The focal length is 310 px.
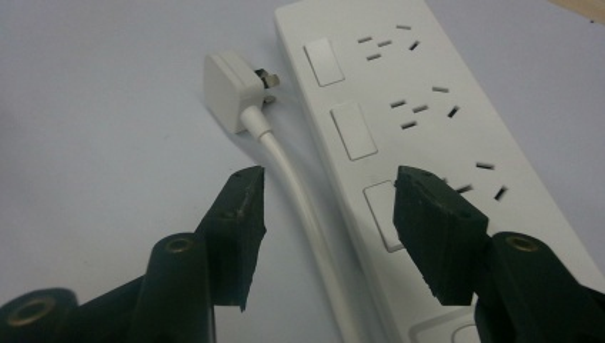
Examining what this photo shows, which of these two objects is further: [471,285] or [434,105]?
[434,105]

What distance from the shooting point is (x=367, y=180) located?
0.14m

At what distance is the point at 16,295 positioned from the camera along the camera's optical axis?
0.16 m

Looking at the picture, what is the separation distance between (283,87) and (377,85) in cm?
6.1

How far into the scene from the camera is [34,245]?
170 millimetres

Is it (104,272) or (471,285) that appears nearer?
(471,285)

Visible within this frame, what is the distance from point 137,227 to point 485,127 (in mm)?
186

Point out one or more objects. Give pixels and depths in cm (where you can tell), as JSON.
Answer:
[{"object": "plug", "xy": [233, 89], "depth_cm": 15.5}, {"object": "power strip", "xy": [420, 135], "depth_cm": 14.8}, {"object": "cord", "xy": [300, 193]}]

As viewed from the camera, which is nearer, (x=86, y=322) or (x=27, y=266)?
(x=86, y=322)

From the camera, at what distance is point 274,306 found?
149mm

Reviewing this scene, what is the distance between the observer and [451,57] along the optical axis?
163mm

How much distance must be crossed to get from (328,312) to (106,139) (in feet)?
0.54

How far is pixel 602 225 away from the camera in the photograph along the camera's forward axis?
150mm

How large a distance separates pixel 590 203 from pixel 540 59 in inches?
3.55

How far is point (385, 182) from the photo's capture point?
141mm

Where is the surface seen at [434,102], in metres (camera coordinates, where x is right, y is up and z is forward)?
(0.066, 0.034, 0.154)

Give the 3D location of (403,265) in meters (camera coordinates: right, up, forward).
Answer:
(0.042, -0.039, 0.128)

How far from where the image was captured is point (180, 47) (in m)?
0.21
